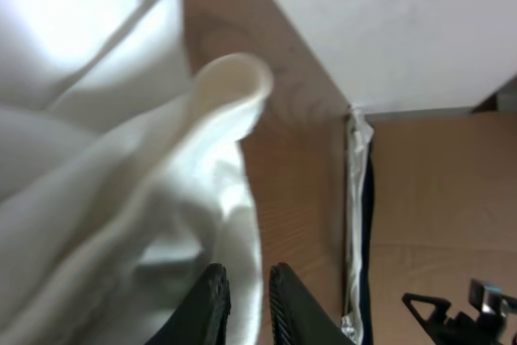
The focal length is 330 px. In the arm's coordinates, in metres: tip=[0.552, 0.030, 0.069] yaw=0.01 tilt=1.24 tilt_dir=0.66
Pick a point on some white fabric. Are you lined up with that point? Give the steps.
White fabric: pixel (89, 202)
Where the gripper would land, going straight down: (62, 261)
Offset right in the image ≈ -0.010 m (as if seen from straight overhead; perspective puts the point's pixel right of the landing spot)
Offset up in the image ≈ 0.022 m
Image right, in the arm's axes = (cos(yaw), sin(yaw)) = (cos(0.01), sin(0.01)) = (1.000, 0.010)
Image up, in the arm's axes = (-sin(yaw), cos(yaw)) = (-0.010, 1.000)
Move = offset right × image right + offset up × image up = -0.010 × (1.000, 0.010) + 0.022 × (-0.010, 1.000) = (-0.010, 0.022) m
Goal = tip + move = (0.552, 0.030) + (-0.010, 0.022) = (0.542, 0.052) m
Length of the move = √((-0.010)² + 0.022²) = 0.024 m
Lined up (within 0.02 m)? 0.024 ≥ 0.02, so no
